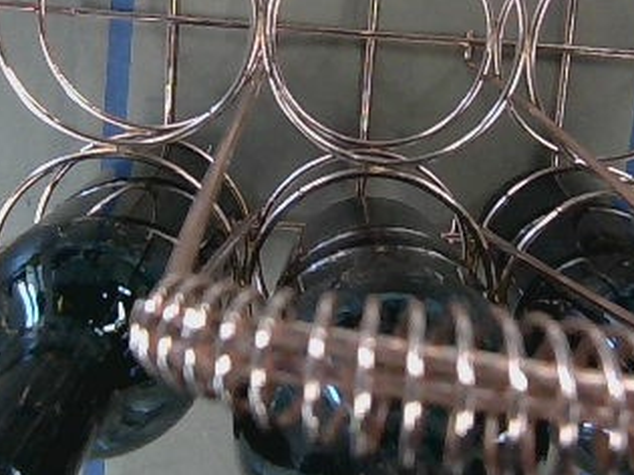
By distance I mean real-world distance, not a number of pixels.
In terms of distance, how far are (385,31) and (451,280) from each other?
0.199 m

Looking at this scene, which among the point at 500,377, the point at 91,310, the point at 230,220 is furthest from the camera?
the point at 230,220

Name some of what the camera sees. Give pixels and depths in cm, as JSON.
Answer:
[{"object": "braided handle", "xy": [500, 391], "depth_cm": 10.6}]

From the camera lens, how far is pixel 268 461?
0.660 feet

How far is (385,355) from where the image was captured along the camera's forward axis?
10.7cm

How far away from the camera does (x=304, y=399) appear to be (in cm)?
10.7

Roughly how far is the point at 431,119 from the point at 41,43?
0.559 ft

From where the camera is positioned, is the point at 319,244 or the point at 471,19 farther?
the point at 471,19

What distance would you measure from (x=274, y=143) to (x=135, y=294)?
171 mm

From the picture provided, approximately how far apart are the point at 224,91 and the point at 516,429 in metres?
0.327

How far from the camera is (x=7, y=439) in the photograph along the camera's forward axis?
0.188m

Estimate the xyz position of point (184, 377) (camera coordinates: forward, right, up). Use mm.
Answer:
(110, -15, -16)

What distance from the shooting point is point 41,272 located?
256 millimetres

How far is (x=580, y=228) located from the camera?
1.038ft

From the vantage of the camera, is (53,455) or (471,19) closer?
(53,455)

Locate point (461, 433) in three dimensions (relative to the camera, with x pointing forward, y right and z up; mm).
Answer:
(107, 17, -22)

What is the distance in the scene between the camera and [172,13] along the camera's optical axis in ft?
1.329

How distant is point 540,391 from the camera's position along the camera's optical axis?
10.6 cm
